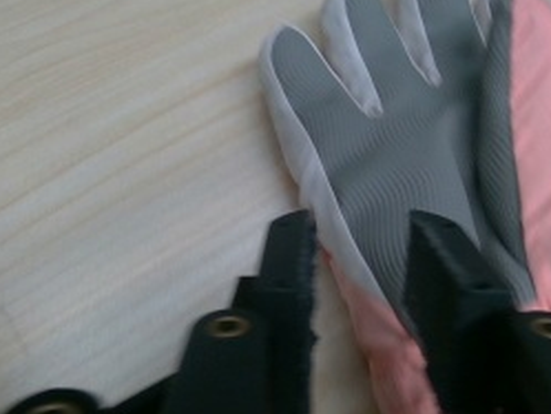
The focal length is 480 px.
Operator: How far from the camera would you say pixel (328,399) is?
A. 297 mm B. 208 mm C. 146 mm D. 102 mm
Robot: C
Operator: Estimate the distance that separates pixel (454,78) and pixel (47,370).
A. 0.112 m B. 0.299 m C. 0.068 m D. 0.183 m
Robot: D
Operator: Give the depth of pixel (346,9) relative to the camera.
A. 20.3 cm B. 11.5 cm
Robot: A
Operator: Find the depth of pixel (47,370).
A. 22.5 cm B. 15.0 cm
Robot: B
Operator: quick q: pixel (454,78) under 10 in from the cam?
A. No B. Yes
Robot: B
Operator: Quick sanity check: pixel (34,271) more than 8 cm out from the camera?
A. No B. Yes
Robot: B
